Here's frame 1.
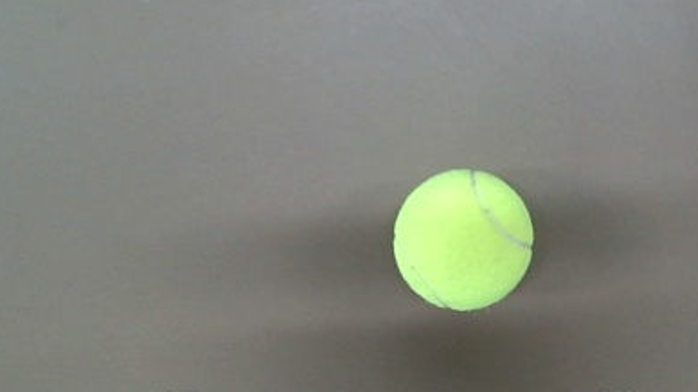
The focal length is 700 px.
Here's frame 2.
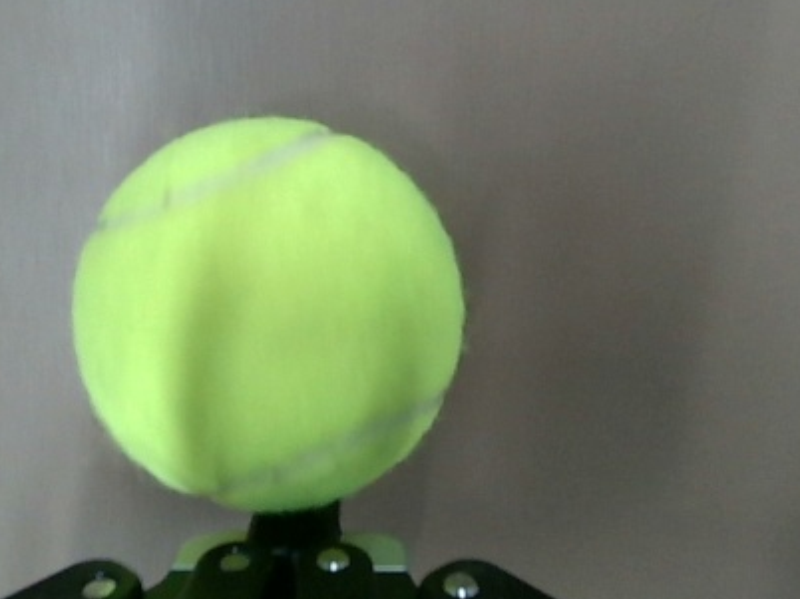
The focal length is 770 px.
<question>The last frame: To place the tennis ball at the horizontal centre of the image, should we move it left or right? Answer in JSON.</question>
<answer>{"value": "right"}</answer>
